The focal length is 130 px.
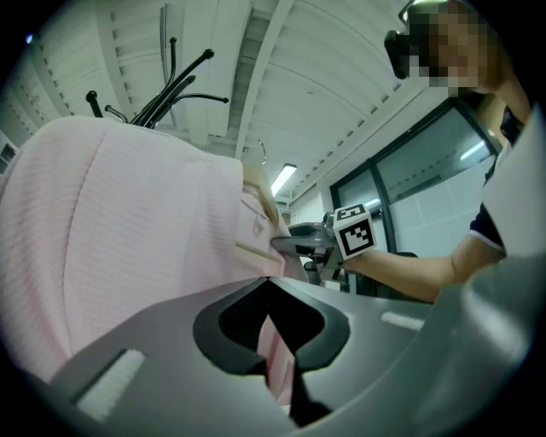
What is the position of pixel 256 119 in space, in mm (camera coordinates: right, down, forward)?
(-171, -1312, 1503)

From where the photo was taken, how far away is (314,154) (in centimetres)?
208.5

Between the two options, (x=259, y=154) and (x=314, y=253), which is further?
(x=259, y=154)

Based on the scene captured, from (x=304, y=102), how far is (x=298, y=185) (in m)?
1.930

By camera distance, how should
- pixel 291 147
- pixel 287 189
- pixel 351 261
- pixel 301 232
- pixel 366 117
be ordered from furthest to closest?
pixel 287 189 → pixel 291 147 → pixel 366 117 → pixel 301 232 → pixel 351 261

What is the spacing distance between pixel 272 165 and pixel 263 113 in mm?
1058

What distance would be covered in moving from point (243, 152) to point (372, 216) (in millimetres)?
2309

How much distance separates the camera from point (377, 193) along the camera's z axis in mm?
1638

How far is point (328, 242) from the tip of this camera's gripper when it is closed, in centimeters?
14.8

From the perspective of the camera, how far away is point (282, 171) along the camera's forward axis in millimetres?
1919

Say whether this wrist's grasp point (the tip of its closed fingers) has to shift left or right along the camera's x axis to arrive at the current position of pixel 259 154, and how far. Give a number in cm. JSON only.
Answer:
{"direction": "left", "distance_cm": 17.1}

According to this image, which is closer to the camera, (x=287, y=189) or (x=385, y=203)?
(x=385, y=203)

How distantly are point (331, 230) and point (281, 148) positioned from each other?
2.119 metres

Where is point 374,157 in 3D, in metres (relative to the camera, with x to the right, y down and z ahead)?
(1.656, -0.928, 1.610)

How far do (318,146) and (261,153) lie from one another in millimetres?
973

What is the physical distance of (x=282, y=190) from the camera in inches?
128.62

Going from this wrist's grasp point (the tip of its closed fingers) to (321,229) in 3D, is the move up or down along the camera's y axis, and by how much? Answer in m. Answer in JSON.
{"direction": "up", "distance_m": 0.026}

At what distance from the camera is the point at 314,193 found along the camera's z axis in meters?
2.644

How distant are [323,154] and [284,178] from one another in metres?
0.858

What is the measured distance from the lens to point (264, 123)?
61.89 inches

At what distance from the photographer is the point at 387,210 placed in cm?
138.2

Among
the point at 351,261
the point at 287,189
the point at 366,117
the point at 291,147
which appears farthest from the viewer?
the point at 287,189

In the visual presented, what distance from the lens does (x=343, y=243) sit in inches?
7.42

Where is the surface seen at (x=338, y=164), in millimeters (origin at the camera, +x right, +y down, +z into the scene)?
(1173, -883, 1960)

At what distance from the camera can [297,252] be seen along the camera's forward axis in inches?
9.55

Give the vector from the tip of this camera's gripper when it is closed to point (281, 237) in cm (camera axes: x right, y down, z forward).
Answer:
(1.6, -1.0, 14.7)

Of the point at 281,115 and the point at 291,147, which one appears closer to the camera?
the point at 281,115
